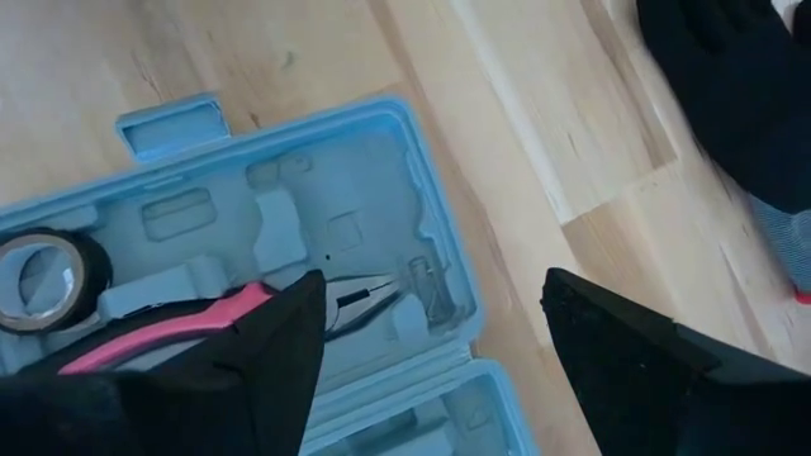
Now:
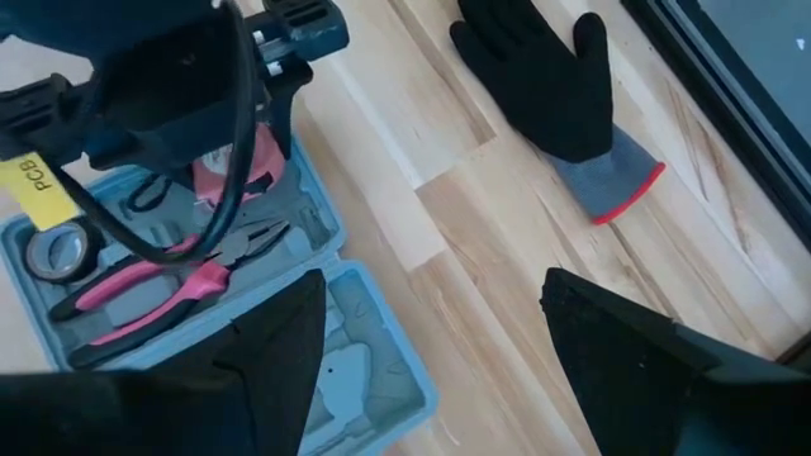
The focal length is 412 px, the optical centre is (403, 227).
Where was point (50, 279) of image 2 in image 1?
[18, 330]
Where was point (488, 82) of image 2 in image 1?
[677, 78]
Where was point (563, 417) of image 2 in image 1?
out of view
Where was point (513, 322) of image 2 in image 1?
hidden
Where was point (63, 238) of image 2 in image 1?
[45, 258]
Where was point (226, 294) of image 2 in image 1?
hidden
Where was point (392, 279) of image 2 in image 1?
[521, 353]
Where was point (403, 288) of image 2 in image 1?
[536, 367]
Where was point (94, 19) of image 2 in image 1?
moved
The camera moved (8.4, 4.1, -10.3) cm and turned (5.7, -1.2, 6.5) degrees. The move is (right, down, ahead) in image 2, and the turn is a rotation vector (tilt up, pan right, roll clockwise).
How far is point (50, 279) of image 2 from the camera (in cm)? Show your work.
In image 1: (18, 330)
Lens distortion: small
Without the rotation = (18, 330) rotated by (-5.7, 1.2, -6.5) degrees = (37, 416)
Disparity in y = 416 - 279 = 137 px
Pixels from centre = 416 - 227 = 189 px
Depth = (focal length * move down - pixels from centre * move ahead) / disparity = (412 * 4.1 - 189 * (-10.3)) / 137 = (1689.2 - (-1946.7)) / 137 = 3635.9 / 137 = 26.5 cm
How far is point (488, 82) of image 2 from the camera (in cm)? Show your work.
In image 1: (677, 78)
Lens distortion: small
Without the rotation = (677, 78) rotated by (-5.7, 1.2, -6.5) degrees = (664, 92)
Disparity in x = 664 - 488 = 176 px
Pixels from centre = 664 - 403 = 261 px
Depth = (focal length * move right - pixels from centre * move ahead) / disparity = (412 * 8.4 - 261 * (-10.3)) / 176 = (3460.8 - (-2688.3)) / 176 = 6149.1 / 176 = 34.9 cm
